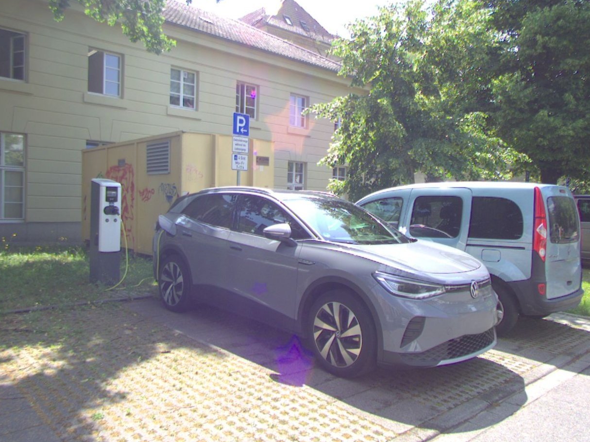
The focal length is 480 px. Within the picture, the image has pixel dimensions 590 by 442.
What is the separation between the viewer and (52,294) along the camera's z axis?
646cm

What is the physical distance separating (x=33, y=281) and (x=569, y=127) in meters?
13.2

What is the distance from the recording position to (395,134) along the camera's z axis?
1088 cm

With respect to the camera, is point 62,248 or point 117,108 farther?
point 117,108

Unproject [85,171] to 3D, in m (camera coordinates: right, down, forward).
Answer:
(-5.85, -1.33, 12.97)

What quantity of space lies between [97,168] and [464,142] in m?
8.93

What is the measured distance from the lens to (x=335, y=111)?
1150 centimetres

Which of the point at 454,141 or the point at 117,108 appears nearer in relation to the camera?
the point at 454,141

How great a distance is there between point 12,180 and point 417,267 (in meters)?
15.0

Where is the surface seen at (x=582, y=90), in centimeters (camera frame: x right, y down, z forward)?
(786, -348, 1392)

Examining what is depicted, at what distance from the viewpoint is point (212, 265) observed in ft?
18.3

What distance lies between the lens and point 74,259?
9.52 metres

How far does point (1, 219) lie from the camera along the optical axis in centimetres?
1453

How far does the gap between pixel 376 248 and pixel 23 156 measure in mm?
14378

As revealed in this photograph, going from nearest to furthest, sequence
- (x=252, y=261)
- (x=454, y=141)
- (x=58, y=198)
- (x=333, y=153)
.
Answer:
(x=252, y=261) < (x=454, y=141) < (x=333, y=153) < (x=58, y=198)

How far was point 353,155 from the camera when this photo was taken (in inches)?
484

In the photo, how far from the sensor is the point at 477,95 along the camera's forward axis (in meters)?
16.8

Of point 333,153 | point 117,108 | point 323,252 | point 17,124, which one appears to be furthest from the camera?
point 117,108

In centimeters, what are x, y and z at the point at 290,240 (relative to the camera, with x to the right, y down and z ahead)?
(-5, 19, 475)

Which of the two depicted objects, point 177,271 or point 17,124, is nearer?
point 177,271

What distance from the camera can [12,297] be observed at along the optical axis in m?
6.00

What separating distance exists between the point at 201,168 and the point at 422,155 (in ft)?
14.5

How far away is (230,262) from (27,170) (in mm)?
12492
